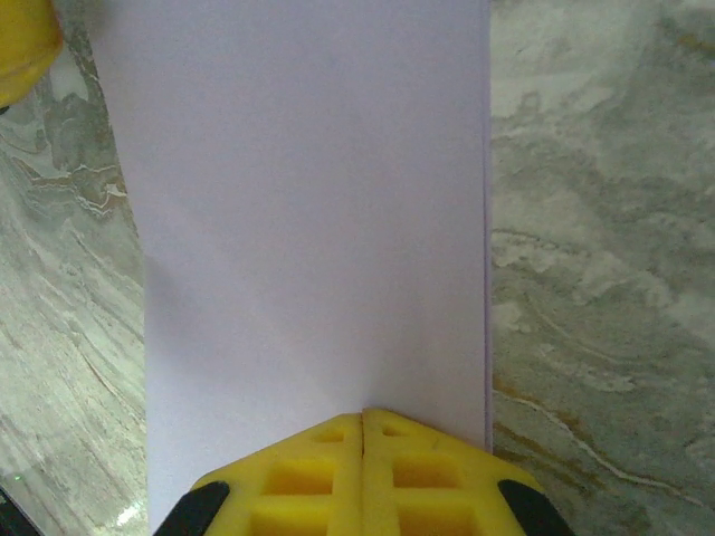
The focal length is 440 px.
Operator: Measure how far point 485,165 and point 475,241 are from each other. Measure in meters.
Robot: 0.012 m
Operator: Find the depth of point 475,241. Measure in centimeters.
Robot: 7.0 cm
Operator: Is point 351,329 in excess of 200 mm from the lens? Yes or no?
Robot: no
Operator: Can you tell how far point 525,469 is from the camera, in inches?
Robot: 3.0 in
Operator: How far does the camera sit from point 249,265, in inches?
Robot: 4.1 in
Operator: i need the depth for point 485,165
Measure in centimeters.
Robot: 6.6 cm
